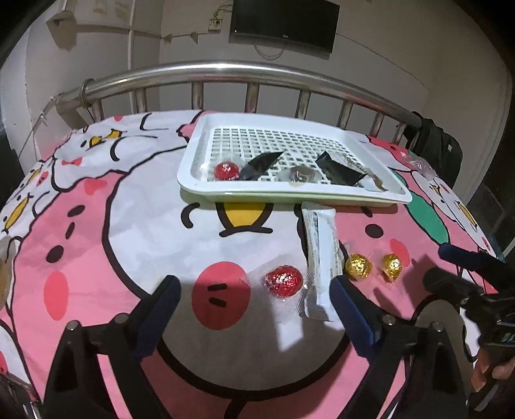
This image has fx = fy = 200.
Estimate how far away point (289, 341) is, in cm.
12.2
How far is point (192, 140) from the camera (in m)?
0.24
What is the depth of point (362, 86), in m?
1.23
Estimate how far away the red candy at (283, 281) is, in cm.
15.0
